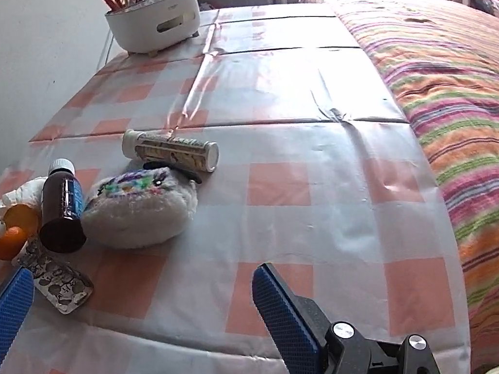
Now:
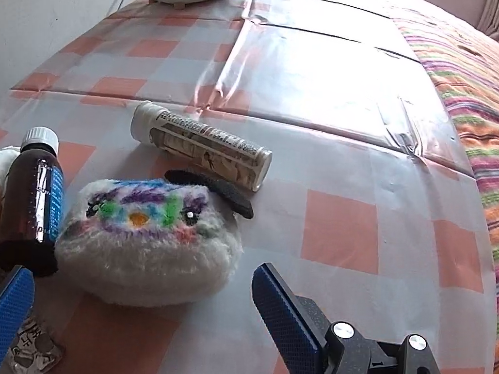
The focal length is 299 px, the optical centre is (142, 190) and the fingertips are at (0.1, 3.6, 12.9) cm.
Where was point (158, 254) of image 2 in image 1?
[139, 203]
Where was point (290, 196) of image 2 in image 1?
[236, 170]
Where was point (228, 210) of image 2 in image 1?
[184, 178]
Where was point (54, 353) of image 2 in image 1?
[86, 291]
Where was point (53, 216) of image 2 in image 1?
[77, 206]
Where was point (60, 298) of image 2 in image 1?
[89, 257]
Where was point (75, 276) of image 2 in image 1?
[96, 234]
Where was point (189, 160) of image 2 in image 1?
[163, 161]
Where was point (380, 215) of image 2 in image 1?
[310, 168]
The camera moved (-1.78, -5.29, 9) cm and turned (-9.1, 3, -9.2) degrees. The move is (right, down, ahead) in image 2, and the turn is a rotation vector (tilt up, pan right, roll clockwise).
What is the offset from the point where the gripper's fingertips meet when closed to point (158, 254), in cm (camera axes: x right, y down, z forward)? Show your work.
Match in image 1: (139, 203)
Lens distortion: small
Corrected for the turn = (139, 203) rotated by (9.1, -3, 9.2) degrees = (125, 154)
Parallax in y = 154 - 254 = -100 px
Pixels from centre = 154 - 190 = -36 px
Depth = (focal length × move down - pixels from centre × move ahead) / parallax = (299 × (-5.29) - (-36) × 9) / (-100) = (-1581.71 - (-324)) / (-100) = -1257.71 / (-100) = 12.6 cm
Right of the camera = (x - centre x) × depth / focal length = (158 - 142) × 12.6 / 299 = 0.7 cm
Down from the camera = (y - centre y) × depth / focal length = (254 - 190) × 12.6 / 299 = 2.7 cm
Offset = (right, down, depth) - fingertips = (0.7, 2.7, 12.6) - (0.1, 3.6, 12.9) = (0.6, -0.9, -0.3) cm
Between the fingers? yes
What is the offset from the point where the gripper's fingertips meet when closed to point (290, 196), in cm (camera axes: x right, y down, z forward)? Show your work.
Match in image 1: (236, 170)
Lens distortion: too large to triangulate
Depth ≈ 18.2 cm
Right of the camera ≈ 9.9 cm
Down from the camera ≈ 0.4 cm
Offset = (right, down, depth) - fingertips = (9.9, 0.4, 18.2) - (0.1, 3.6, 12.9) = (9.8, -3.2, 5.3) cm
Between the fingers? no
